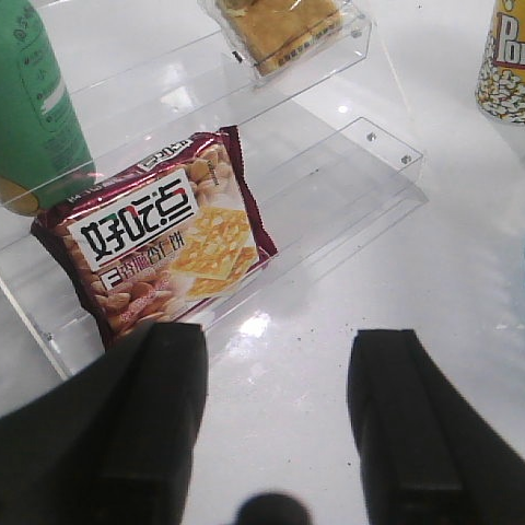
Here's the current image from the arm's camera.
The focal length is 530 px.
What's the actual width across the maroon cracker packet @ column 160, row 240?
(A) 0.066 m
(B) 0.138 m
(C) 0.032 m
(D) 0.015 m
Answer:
B
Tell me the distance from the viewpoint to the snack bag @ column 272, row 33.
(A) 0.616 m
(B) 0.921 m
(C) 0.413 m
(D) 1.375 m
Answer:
C
